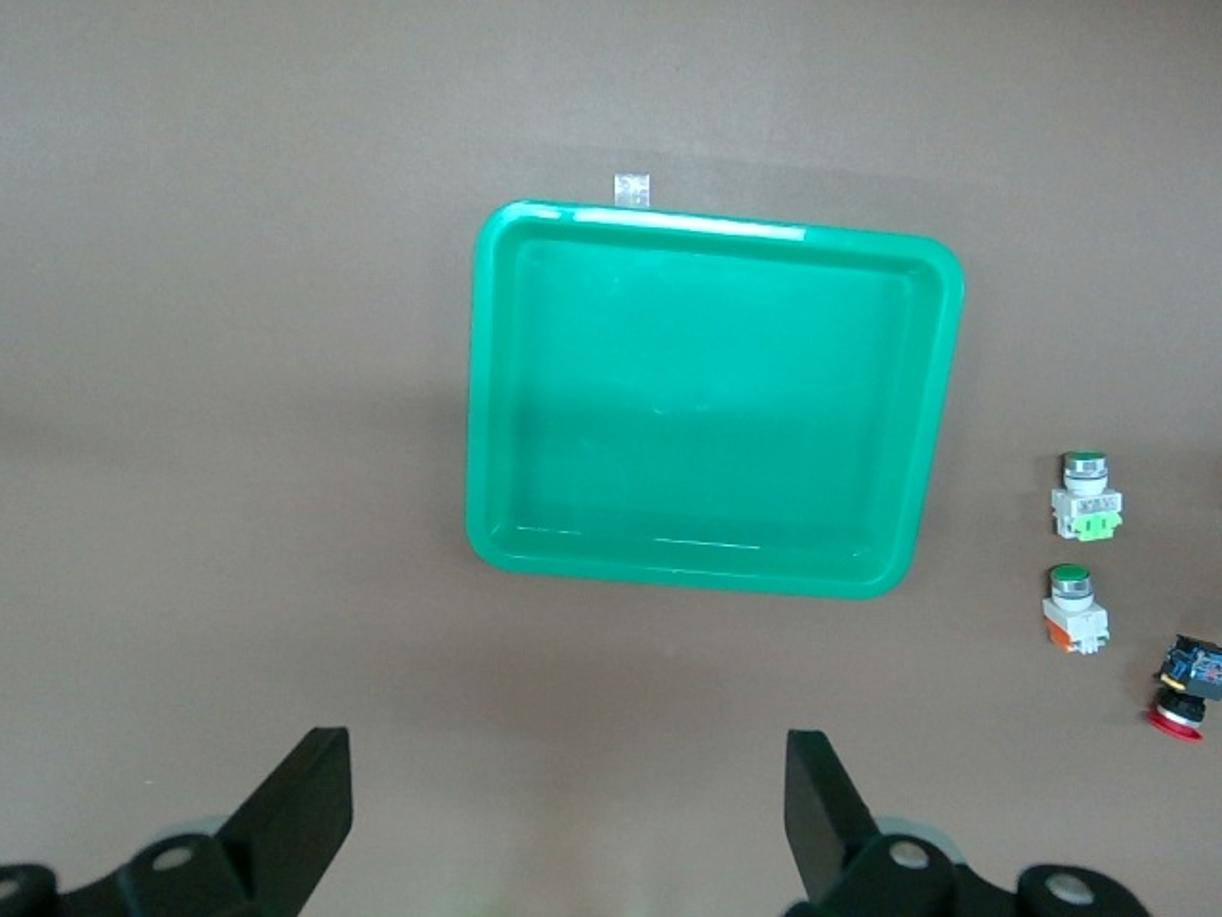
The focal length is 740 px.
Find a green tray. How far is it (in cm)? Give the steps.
Position in the image: (716, 430)
Opposite edges: (471, 379), (941, 420)
Size in the image = √((941 - 471)² + (420 - 379)²) = 472 px
Real size ≈ 33.2 cm
Distance from the camera = focal length · real size / size in the image = 740 · 33.2 / 472 = 52.1 cm
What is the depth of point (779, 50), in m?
0.48
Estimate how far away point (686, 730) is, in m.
0.63
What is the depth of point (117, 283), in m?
0.53
